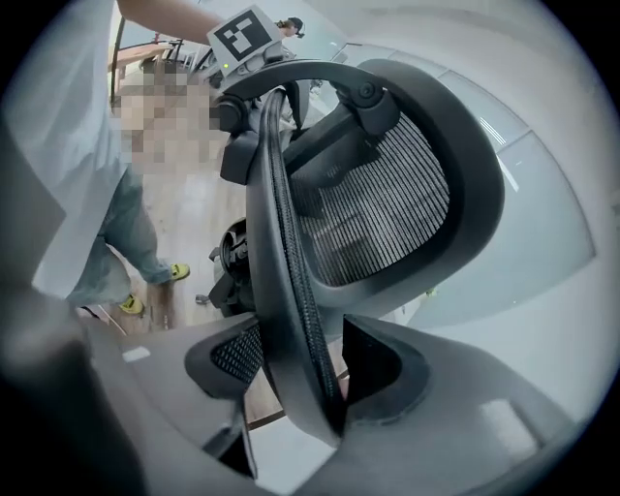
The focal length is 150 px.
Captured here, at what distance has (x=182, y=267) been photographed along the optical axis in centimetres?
73.2

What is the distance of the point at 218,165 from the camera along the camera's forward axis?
123.8cm

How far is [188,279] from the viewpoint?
0.764 m

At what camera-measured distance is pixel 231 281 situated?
1.499ft

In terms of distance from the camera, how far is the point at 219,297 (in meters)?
0.473
